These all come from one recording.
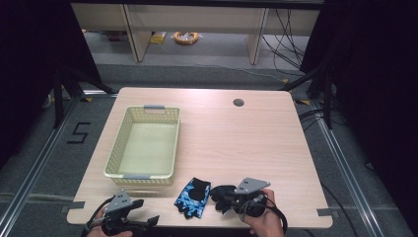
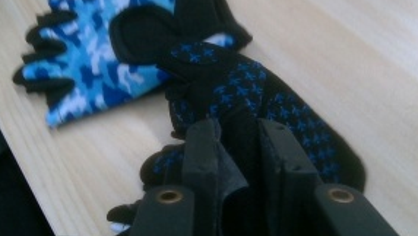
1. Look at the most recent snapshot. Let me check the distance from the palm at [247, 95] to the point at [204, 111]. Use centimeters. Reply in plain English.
1.6 centimetres
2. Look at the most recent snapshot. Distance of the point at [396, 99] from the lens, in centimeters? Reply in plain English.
16.5 centimetres.
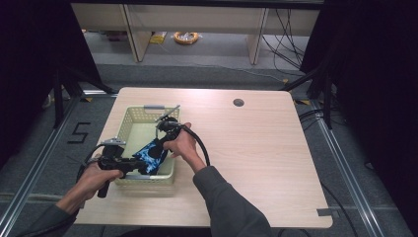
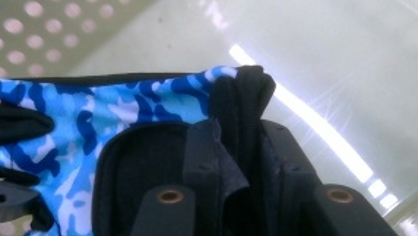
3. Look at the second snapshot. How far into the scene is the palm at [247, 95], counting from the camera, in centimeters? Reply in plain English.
Somewhere near 11.0 centimetres.
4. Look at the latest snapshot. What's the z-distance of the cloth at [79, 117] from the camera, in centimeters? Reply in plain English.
The camera is 9.9 centimetres from the cloth at [79, 117].
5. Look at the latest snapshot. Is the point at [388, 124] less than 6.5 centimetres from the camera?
No
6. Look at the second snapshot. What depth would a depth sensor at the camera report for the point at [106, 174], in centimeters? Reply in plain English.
Estimated at 14.9 centimetres.
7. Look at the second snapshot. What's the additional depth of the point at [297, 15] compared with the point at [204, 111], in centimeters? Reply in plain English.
Depth difference is 8.7 centimetres.
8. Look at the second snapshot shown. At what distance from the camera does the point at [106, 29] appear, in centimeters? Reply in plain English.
I'd estimate 17.7 centimetres.
